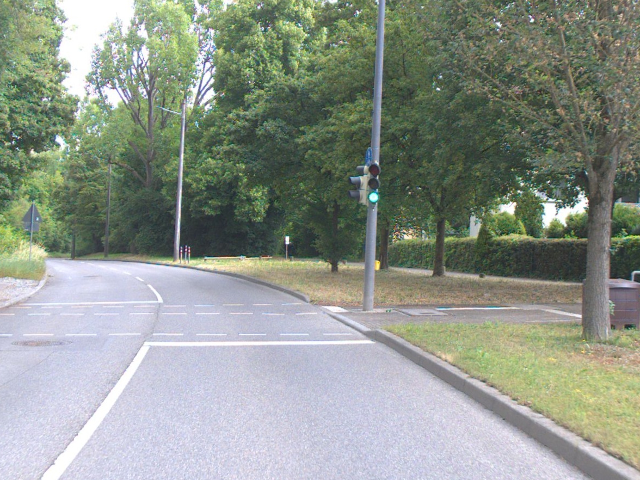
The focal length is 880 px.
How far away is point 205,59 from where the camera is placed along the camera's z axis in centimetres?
7781

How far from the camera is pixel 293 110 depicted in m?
29.6

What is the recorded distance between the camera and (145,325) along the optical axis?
16093mm

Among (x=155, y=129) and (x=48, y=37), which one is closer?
(x=48, y=37)

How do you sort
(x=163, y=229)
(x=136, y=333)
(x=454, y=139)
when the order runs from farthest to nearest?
(x=163, y=229) > (x=454, y=139) > (x=136, y=333)

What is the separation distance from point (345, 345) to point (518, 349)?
109 inches

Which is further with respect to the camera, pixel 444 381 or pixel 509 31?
pixel 509 31

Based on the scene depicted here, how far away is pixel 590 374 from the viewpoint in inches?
356

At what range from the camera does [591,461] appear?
6.05 meters

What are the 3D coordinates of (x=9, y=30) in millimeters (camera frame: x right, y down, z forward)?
(-7107, -4565, 20167)

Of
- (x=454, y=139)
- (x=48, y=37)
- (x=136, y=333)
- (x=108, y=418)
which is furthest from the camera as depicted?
(x=454, y=139)

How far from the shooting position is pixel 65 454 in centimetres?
635

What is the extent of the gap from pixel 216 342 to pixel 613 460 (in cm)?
854

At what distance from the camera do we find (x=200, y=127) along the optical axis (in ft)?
223

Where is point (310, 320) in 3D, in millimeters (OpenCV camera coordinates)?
(-186, 1544, 17567)

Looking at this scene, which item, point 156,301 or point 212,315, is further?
point 156,301

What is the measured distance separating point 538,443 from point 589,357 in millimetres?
3941

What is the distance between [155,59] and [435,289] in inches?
1866

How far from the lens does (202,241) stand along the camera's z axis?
66.9 m

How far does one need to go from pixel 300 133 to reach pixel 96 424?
79.5 feet

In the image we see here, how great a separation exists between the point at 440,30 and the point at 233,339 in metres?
5.64

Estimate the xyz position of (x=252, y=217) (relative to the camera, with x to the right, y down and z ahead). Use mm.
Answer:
(-4419, -1412, 57748)

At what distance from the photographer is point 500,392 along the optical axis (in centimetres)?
842
